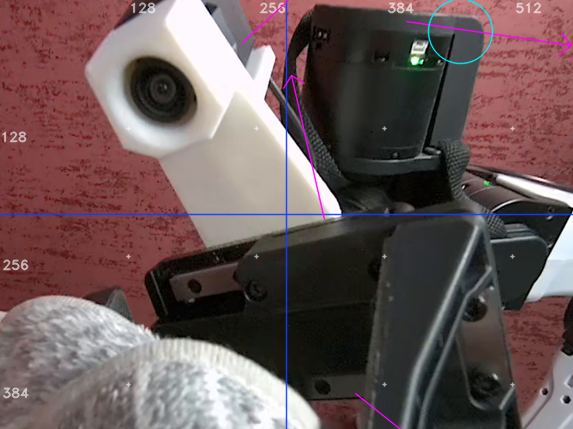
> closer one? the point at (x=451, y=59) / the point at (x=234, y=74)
the point at (x=234, y=74)
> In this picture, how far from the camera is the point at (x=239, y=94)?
roughly 0.151 m
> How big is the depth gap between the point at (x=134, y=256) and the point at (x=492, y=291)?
roughly 0.590 m
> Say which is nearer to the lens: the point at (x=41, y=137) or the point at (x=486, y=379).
the point at (x=486, y=379)
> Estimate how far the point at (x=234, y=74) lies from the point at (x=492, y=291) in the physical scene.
roughly 0.087 m
